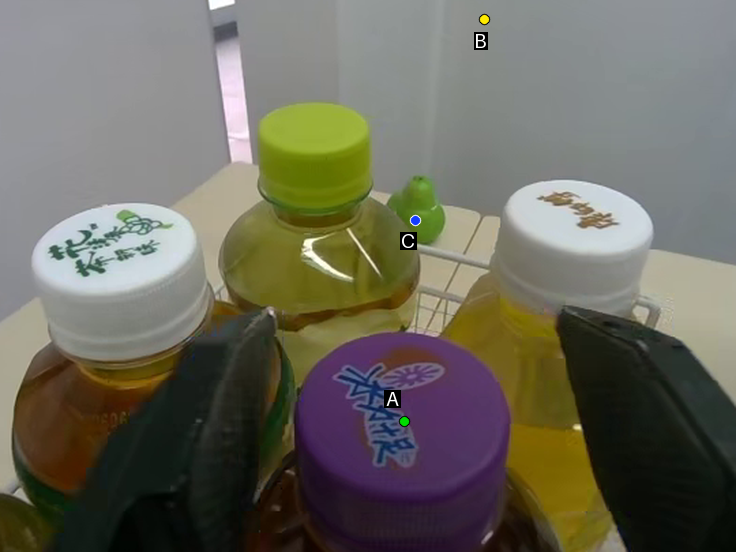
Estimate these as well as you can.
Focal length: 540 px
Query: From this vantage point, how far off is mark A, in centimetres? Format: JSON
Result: {"answer_cm": 7.6}
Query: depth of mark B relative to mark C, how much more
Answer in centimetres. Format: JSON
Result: {"answer_cm": 23.1}
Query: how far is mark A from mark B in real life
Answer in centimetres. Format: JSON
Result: {"answer_cm": 86.1}
